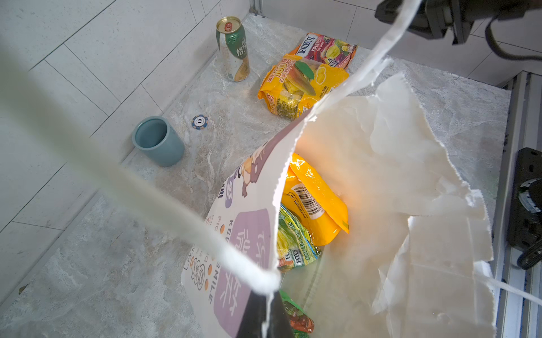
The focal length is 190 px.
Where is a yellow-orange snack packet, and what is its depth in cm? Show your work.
Pixel: (298, 81)
Opposite edges: (267, 107), (320, 62)
Span in the image = √((320 - 267)² + (107 - 62)²) = 70 px
True span ≈ 16.1 cm
Distance from the camera = focal length × true span / span in the image = 190 × 16.1 / 70 = 43.7 cm
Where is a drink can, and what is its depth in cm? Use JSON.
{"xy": [230, 29], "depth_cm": 41.3}
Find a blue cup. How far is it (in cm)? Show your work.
Pixel: (149, 128)
Opposite edges: (147, 156), (171, 126)
Span in the image = √((171 - 147)² + (156 - 126)²) = 38 px
True span ≈ 7.4 cm
Distance from the camera = focal length × true span / span in the image = 190 × 7.4 / 38 = 37.0 cm
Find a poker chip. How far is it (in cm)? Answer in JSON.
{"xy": [200, 120], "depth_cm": 47.3}
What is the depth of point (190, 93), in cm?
50.9
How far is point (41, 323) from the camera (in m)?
0.330
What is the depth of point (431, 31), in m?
0.258
